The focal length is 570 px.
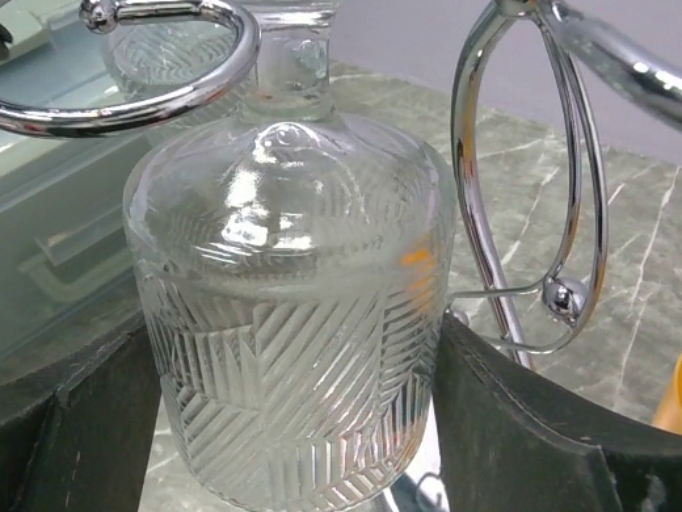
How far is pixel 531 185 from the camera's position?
0.54 metres

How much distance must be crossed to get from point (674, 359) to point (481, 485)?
377mm

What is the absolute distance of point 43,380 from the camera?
95 mm

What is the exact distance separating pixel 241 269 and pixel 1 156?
342 millimetres

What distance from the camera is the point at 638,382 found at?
397 millimetres

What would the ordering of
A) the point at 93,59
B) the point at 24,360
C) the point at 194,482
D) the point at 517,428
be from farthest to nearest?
the point at 24,360 > the point at 93,59 > the point at 194,482 > the point at 517,428

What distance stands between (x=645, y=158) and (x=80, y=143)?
19.76 inches

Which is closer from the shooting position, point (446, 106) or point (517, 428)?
point (517, 428)

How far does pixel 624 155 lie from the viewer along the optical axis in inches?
22.03

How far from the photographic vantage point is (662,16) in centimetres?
48.0

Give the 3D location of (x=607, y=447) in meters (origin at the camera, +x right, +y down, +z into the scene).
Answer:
(0.029, 0.021, 0.063)

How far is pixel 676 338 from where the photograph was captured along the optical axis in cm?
41.7

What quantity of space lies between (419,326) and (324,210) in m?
0.03

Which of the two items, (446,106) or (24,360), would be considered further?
(446,106)

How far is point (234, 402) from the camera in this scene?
0.374ft

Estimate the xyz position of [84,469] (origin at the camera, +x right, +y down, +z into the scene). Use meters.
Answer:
(-0.041, 0.034, 0.090)

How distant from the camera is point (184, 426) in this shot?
12.3 centimetres

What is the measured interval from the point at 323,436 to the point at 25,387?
5.7cm

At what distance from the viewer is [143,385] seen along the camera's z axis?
11.8 cm

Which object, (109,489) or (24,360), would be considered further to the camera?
(24,360)

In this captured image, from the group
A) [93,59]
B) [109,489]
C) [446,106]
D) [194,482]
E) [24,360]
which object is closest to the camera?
[109,489]

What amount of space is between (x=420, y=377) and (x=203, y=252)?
0.06 meters

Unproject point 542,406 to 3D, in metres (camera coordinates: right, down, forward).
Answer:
(0.030, 0.022, 0.086)
